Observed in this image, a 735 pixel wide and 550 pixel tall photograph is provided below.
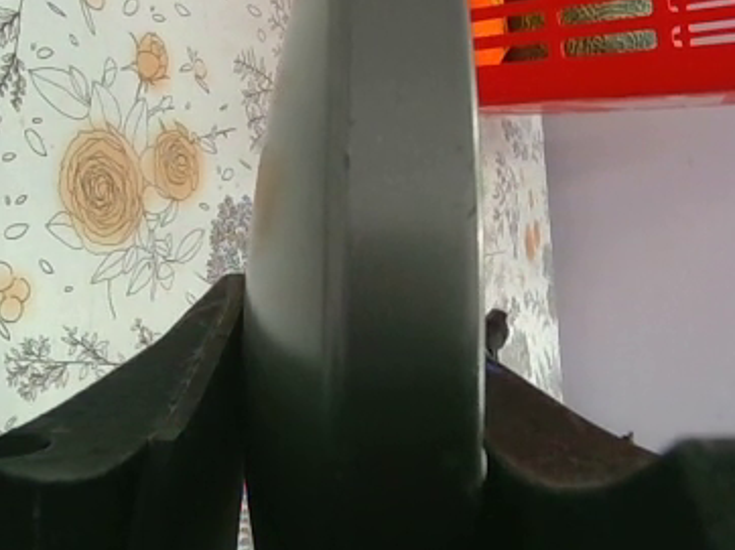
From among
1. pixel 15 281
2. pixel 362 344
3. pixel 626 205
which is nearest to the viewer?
pixel 362 344

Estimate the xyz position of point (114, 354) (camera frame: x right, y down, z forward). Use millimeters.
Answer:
(-82, 26, 258)

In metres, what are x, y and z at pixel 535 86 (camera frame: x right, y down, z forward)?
(0.082, -0.093, 0.389)

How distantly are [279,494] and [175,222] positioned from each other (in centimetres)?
21.8

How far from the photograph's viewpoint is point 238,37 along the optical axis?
0.334 meters

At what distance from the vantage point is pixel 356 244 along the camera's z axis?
7.0 cm

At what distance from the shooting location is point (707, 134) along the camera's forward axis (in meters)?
0.893

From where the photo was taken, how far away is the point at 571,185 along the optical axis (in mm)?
951

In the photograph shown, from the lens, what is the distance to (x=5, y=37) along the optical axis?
22.0cm

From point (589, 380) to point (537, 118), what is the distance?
1.011ft

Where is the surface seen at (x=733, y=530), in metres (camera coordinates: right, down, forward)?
(0.015, 0.010, 0.034)

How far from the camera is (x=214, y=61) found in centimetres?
31.7

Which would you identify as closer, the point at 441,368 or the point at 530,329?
the point at 441,368

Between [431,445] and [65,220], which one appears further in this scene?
[65,220]

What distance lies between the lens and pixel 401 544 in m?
0.072

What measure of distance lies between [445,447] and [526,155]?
31.25 inches

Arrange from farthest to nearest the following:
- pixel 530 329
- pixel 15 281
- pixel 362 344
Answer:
pixel 530 329 > pixel 15 281 > pixel 362 344

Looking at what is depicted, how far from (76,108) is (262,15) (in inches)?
5.32

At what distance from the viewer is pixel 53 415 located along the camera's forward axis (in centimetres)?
8.6

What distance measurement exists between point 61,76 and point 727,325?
0.818 meters

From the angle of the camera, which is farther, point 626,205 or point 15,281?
point 626,205

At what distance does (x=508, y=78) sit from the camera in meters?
0.395

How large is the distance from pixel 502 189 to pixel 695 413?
36.9 cm
